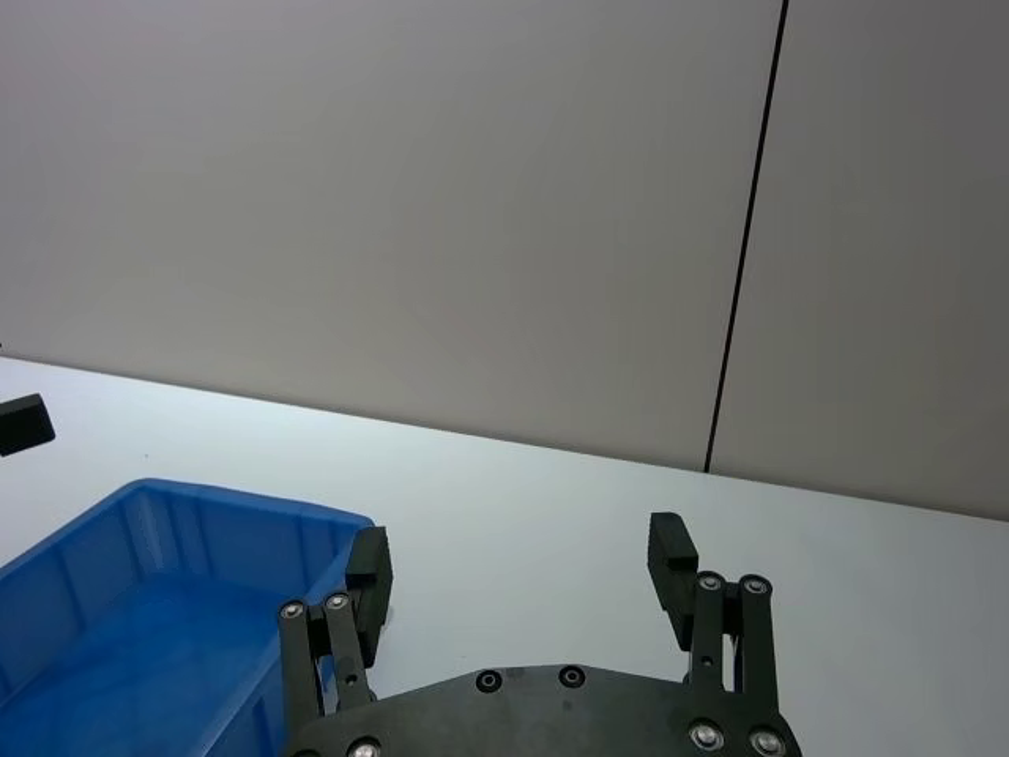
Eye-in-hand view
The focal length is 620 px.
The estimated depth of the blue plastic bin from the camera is 38.2 centimetres.
